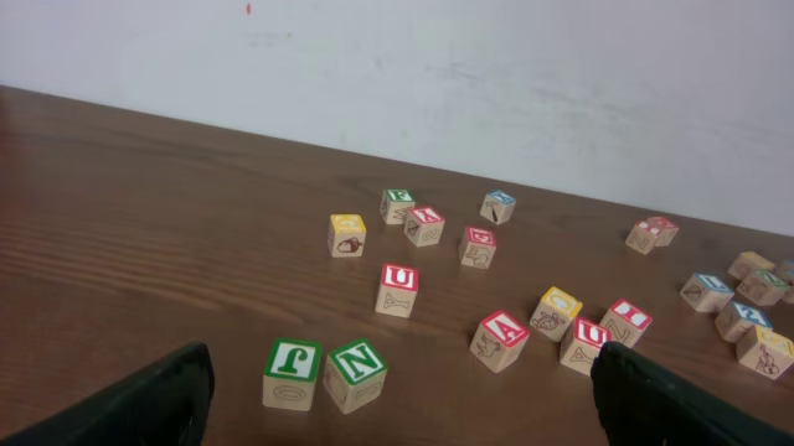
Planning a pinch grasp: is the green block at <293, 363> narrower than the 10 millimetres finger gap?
no
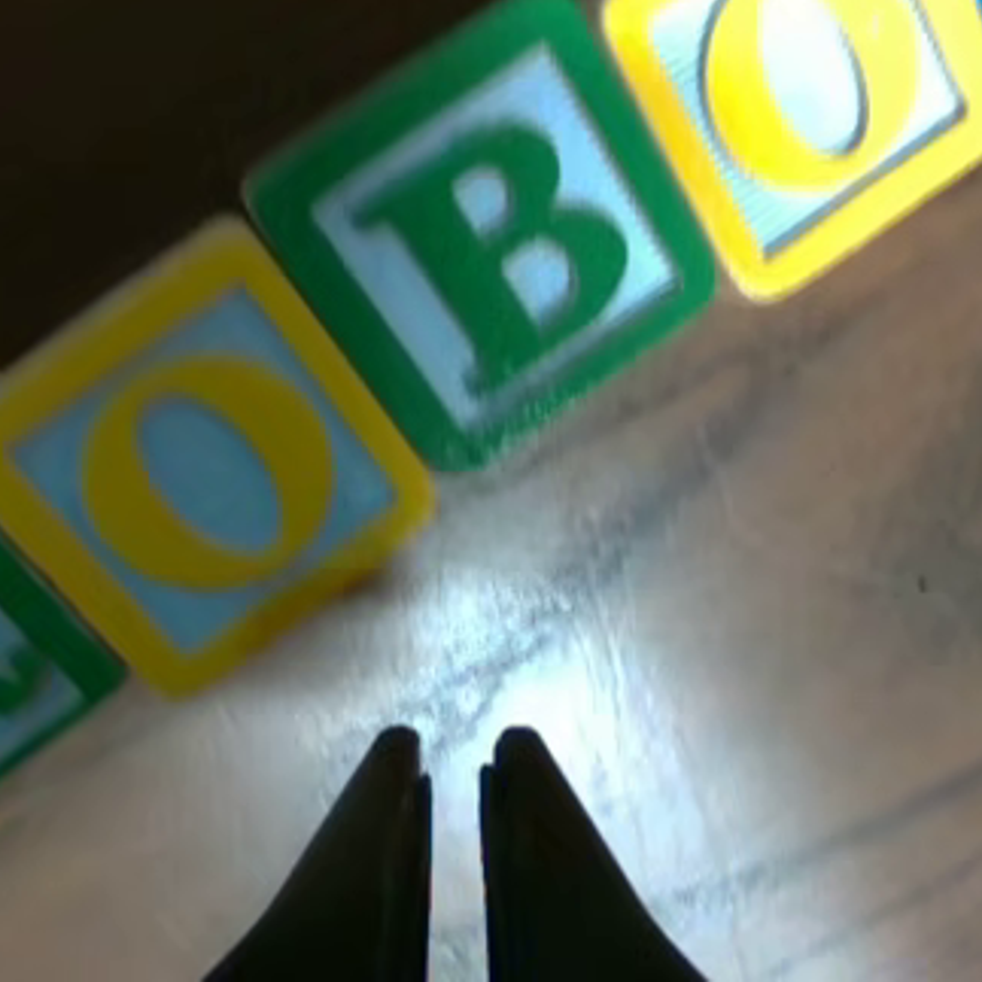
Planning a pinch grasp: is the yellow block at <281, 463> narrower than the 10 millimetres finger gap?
no
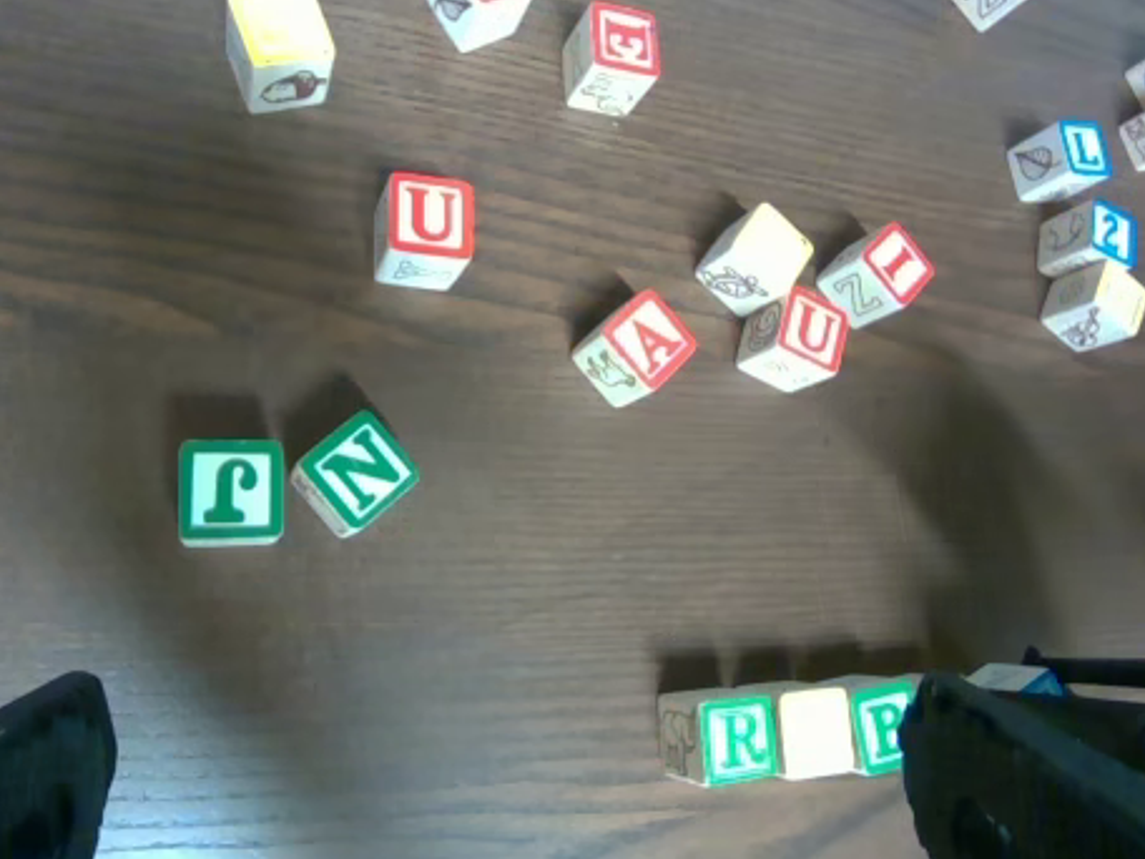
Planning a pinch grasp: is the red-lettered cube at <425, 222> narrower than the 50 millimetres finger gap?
yes
